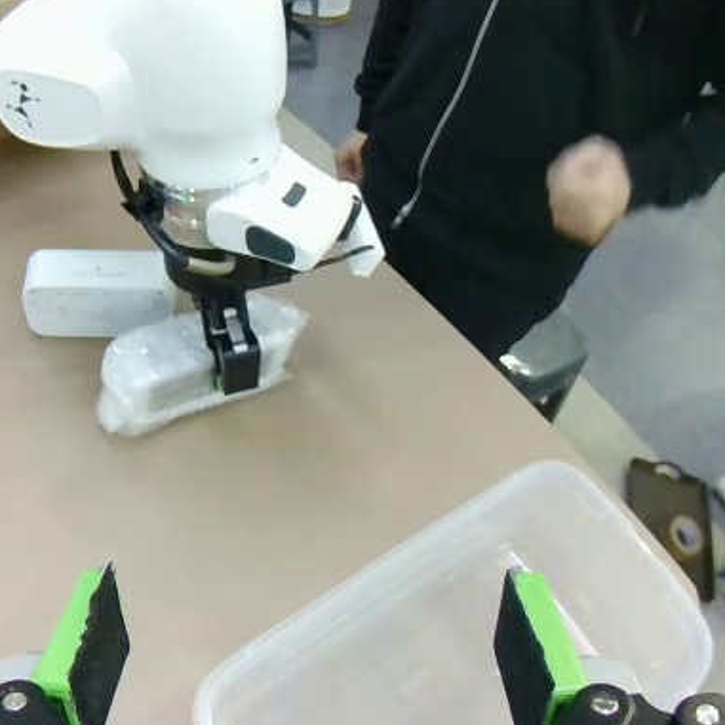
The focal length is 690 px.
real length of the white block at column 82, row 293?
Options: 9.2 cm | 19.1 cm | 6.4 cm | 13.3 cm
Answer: 13.3 cm
